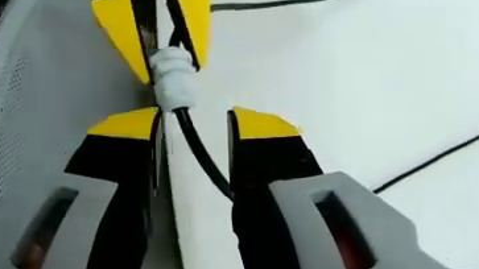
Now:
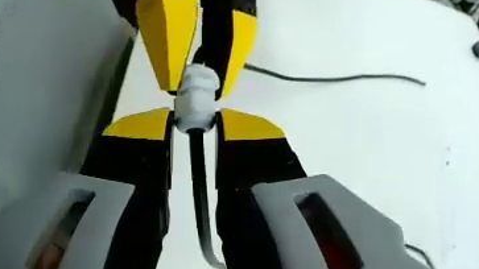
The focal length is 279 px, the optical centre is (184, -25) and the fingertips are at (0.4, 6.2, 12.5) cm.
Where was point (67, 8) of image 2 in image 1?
[79, 36]
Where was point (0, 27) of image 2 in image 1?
[21, 80]
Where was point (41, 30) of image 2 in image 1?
[61, 66]
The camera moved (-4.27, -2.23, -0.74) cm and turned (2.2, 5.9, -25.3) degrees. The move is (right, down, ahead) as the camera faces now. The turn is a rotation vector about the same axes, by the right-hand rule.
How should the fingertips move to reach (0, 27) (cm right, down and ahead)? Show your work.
In image 1: (21, 80)
Lens distortion: too large to triangulate
Depth ≈ 21.0 cm
Right of the camera ≈ -16.7 cm
Down from the camera ≈ 4.7 cm
From the fingertips = (right, down, depth) - fingertips = (-16.7, 4.7, 21.0) - (0.4, 6.2, 12.5) = (-17.1, -1.5, 8.5) cm
Between the fingers? no
